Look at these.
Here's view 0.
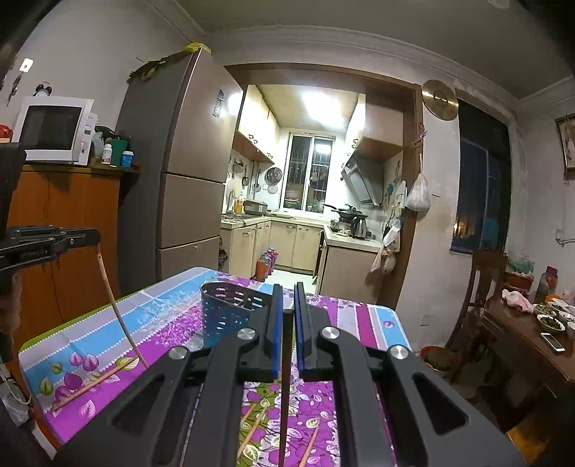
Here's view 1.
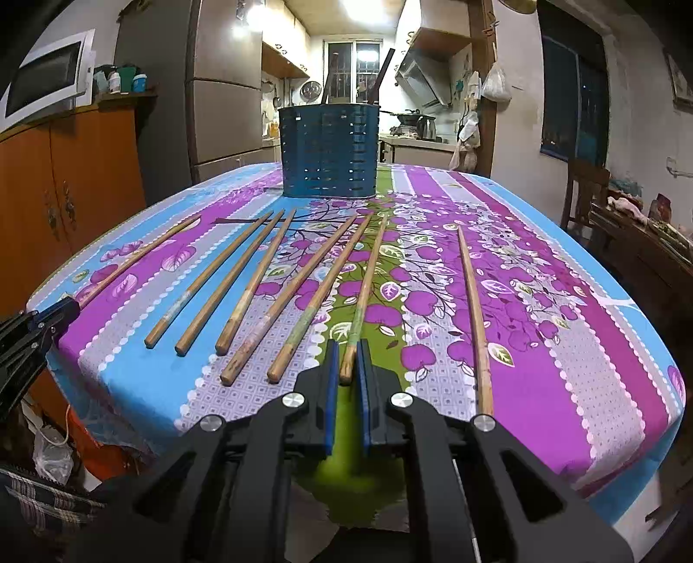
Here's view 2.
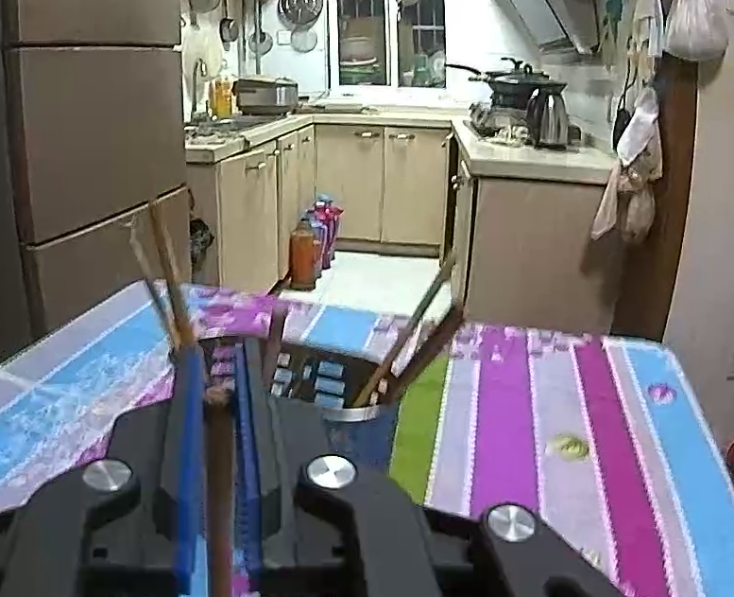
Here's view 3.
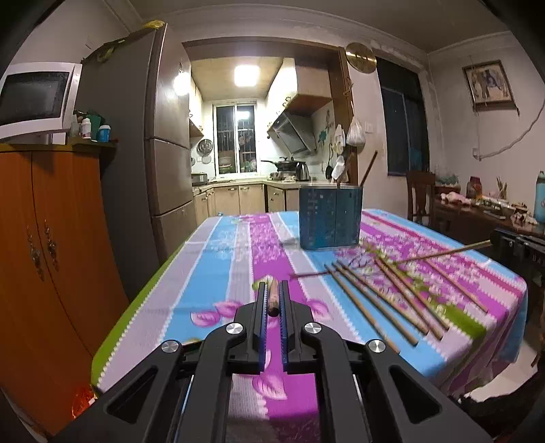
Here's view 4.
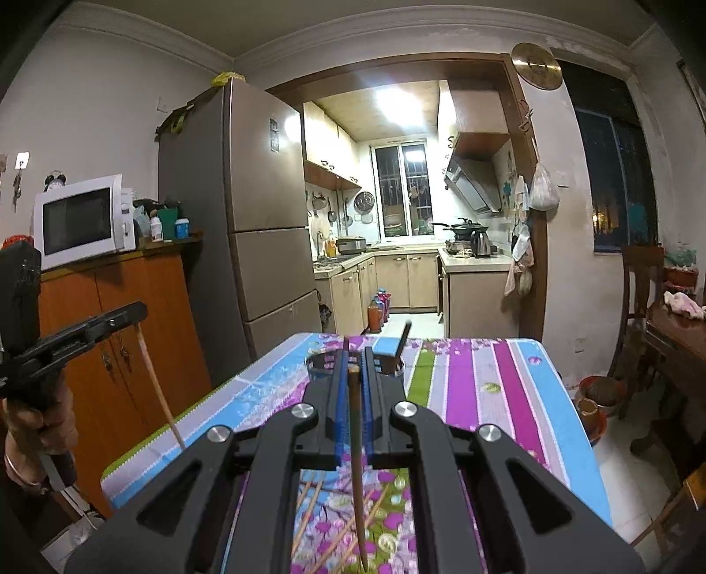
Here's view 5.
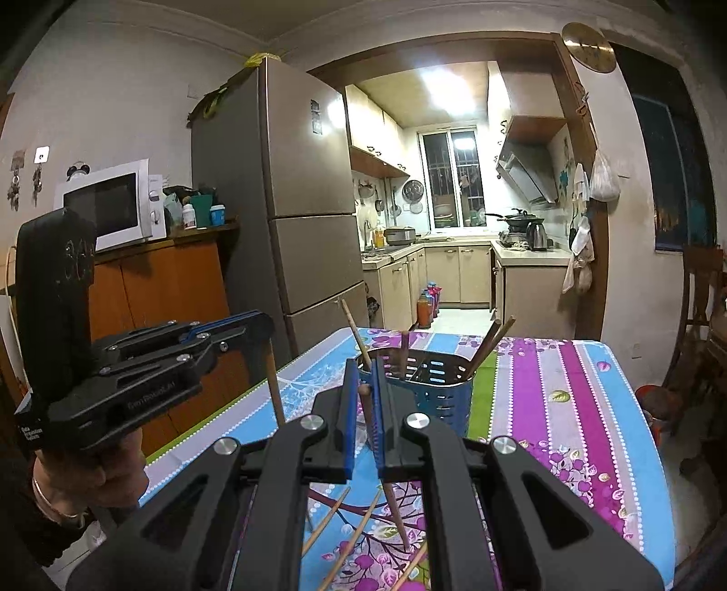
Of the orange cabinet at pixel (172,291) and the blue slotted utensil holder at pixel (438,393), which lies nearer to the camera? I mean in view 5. The blue slotted utensil holder
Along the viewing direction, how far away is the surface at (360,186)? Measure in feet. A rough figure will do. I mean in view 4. Approximately 11 feet
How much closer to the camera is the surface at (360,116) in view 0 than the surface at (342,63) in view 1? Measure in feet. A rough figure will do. 3 feet
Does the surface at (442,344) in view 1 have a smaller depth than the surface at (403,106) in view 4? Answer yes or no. Yes
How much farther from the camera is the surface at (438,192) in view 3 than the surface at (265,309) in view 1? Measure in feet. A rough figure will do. 5 feet
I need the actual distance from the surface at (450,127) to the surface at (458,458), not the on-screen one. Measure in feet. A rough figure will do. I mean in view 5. Approximately 13 feet
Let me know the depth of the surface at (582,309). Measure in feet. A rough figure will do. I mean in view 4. Approximately 4 feet
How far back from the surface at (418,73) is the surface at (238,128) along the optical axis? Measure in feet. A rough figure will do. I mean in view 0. Approximately 2 feet
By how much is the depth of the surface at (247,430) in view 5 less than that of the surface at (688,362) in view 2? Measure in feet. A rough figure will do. 4 feet
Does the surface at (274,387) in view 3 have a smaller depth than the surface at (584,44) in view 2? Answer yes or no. Yes
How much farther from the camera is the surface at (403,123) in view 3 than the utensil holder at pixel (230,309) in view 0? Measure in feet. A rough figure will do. 4 feet
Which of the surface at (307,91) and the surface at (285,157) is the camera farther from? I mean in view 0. The surface at (285,157)
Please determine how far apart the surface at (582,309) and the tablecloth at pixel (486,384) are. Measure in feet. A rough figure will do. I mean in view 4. Approximately 4 feet
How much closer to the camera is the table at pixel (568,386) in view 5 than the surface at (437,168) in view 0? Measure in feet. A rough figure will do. 3 feet
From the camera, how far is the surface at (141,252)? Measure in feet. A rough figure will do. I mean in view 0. Approximately 3 feet
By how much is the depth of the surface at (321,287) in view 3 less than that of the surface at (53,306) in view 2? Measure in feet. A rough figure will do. 2 feet
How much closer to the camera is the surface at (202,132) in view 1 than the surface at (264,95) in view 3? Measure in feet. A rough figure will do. 8 feet
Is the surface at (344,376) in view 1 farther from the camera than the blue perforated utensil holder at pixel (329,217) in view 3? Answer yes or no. No
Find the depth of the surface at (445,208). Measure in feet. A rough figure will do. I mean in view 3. Approximately 3 feet
